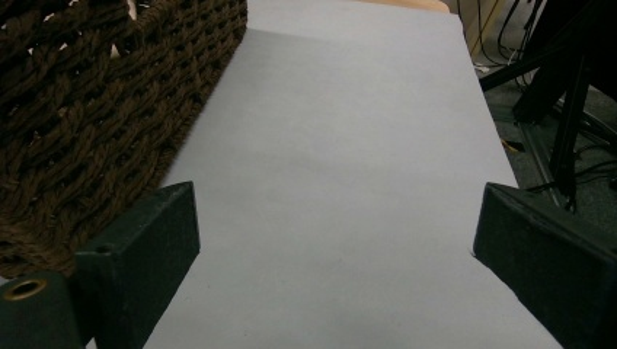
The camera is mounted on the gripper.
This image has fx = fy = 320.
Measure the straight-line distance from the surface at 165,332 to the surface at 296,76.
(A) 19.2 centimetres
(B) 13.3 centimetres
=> A
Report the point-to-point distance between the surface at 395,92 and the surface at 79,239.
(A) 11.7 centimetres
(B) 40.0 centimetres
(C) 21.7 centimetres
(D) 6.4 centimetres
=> C
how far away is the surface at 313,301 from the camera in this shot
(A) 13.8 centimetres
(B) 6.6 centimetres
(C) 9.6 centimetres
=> A
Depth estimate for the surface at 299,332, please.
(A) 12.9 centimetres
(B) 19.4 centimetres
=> A
